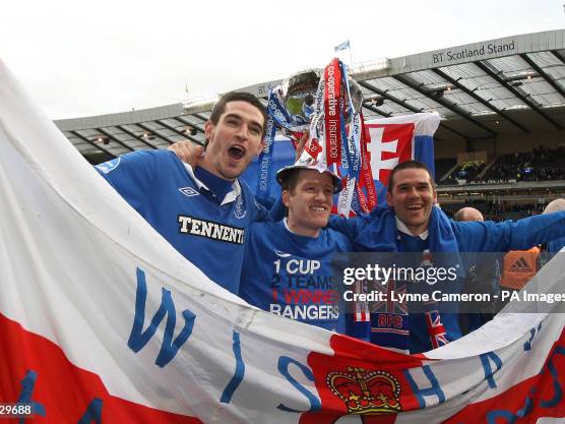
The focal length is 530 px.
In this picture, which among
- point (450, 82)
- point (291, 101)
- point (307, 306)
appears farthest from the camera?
point (450, 82)

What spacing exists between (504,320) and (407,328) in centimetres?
49

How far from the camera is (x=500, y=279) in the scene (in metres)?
2.98

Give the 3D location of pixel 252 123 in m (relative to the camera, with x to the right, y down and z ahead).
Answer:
(-0.15, -0.45, 2.67)

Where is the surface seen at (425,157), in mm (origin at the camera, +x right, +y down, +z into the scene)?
(1221, -469, 4521)

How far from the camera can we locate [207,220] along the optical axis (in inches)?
97.3

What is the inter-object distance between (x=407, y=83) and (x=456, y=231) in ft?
62.0

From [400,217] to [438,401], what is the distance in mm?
1015

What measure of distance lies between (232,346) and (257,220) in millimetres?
1010

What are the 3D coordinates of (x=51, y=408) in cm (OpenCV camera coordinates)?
(-70, 59, 158)

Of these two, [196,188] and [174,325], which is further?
[196,188]

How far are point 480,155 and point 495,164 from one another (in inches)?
41.9

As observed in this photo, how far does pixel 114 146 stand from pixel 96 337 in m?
32.9

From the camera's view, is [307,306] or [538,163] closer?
[307,306]

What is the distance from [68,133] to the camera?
101 ft

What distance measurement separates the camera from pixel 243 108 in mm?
2667

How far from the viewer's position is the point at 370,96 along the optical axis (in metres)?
22.1

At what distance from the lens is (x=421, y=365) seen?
6.95 ft

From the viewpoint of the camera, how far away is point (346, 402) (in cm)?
201

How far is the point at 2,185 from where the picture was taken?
65.7 inches

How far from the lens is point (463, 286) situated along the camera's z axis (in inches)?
110

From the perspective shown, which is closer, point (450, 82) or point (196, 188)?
point (196, 188)

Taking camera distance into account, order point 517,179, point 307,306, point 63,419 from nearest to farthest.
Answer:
1. point 63,419
2. point 307,306
3. point 517,179
